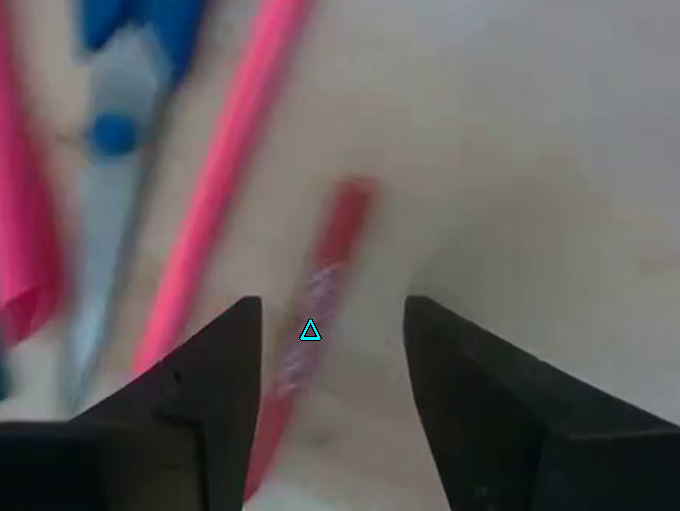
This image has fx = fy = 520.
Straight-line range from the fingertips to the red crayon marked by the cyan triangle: 10 millimeters.
